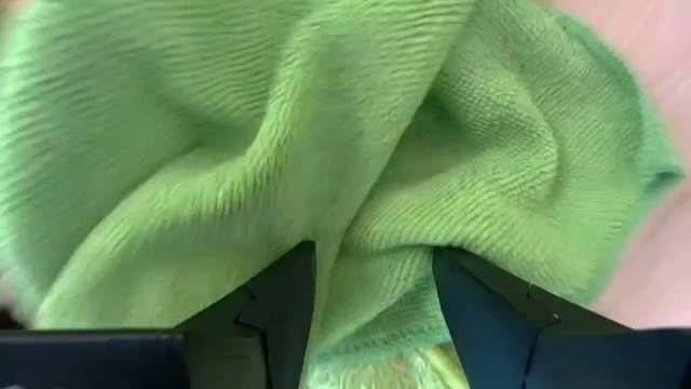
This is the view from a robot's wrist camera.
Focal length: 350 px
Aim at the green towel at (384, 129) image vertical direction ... Up
